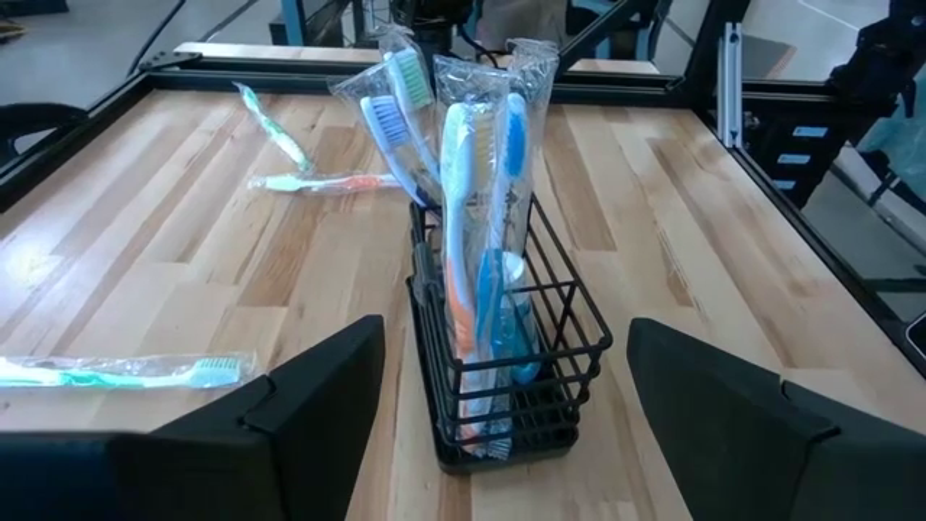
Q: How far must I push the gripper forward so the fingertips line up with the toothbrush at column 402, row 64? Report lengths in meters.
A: 0.143 meters
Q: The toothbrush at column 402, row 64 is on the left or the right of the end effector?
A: left
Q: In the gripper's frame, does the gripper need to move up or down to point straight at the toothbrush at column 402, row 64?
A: up
